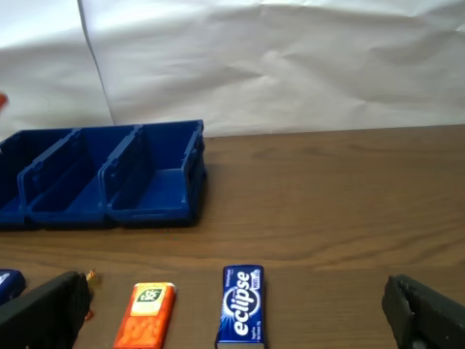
1. Does the end effector need a leftward or rightward shift to align with the orange box at (140, 334)?
To line up with the orange box at (140, 334), the gripper must shift left.
2. Along the approach vector, what's the offset from the TCP to the blue pack at (242, 320)? Measure in cm.
The gripper's remaining advance to be level with the blue pack at (242, 320) is 8.8 centimeters.
3. What depth does the camera see the orange box at (140, 334) at? Measure in cm.
Along the camera's viewing axis, the orange box at (140, 334) is 25.4 centimeters out.
4. From what the wrist cam shows, up or down to be dead-on the blue pack at (242, 320)?
To point straight at the blue pack at (242, 320), the robot's hand shifts in its camera picture down.
